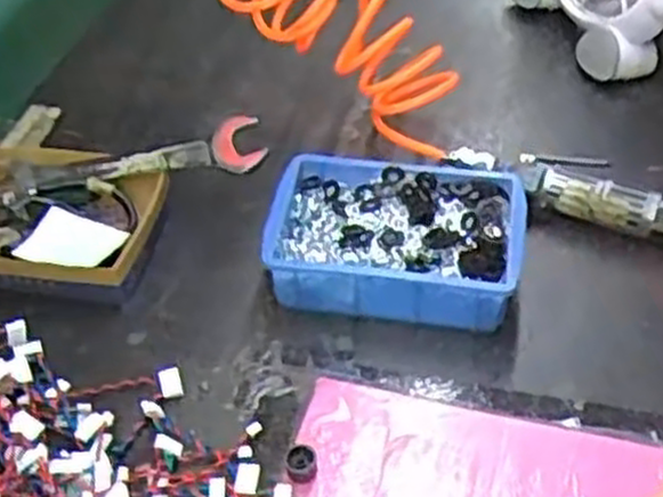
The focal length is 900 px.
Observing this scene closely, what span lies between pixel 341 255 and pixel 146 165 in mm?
186

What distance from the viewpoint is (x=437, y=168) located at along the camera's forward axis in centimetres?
76.9

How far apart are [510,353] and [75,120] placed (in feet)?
1.415

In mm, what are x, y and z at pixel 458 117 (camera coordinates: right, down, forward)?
(124, -128, 884)

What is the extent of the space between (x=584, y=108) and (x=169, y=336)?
0.465 m

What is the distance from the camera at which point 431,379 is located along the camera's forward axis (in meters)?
0.684

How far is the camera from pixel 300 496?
60.9 centimetres

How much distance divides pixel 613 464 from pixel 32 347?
425 mm

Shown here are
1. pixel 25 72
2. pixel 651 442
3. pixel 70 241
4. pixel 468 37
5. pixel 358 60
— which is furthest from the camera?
pixel 468 37

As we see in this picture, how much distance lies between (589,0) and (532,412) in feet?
1.643

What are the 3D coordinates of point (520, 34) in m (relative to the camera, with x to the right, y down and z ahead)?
(0.205, -0.231, 0.980)

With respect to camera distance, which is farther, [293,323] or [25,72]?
[25,72]

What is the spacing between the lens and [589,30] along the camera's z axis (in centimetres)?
94.0

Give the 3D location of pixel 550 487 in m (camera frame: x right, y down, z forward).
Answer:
(0.148, 0.162, 0.614)

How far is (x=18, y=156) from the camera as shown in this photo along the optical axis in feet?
2.485

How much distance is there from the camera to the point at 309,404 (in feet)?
2.174

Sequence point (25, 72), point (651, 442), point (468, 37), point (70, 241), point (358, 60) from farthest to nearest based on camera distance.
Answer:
point (468, 37) → point (25, 72) → point (358, 60) → point (70, 241) → point (651, 442)

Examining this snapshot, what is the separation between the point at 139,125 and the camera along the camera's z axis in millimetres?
824

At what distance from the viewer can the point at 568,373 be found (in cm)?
69.4

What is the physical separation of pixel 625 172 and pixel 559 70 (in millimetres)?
157

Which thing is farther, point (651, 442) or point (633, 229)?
point (633, 229)

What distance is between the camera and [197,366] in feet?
2.235

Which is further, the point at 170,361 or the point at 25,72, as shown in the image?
the point at 25,72
